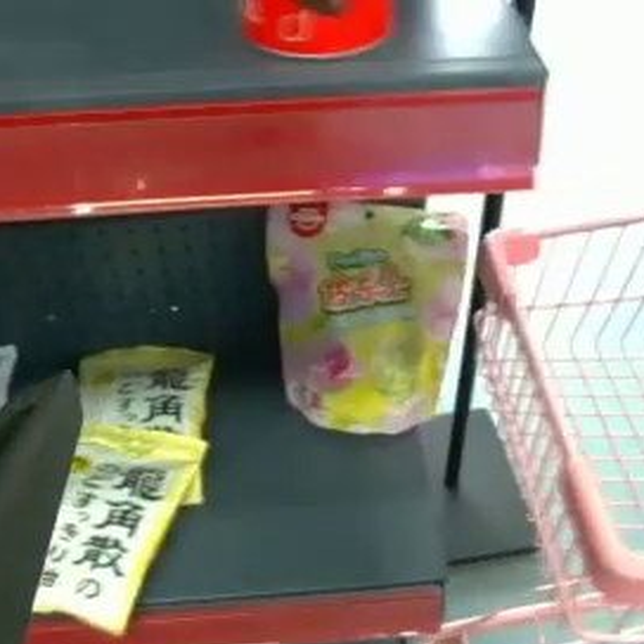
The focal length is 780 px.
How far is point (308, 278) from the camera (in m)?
0.663
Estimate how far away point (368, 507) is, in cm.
67.4
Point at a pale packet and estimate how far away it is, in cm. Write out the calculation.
Position in the image: (368, 308)
Edges: (278, 318), (458, 318)
Apparent span = 458 − 278 = 180 px
Actual span ≈ 15.8 cm
Distance = focal length × actual span ÷ apparent span = 780 × 15.8 ÷ 180 = 68.5 cm
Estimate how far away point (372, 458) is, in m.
0.711
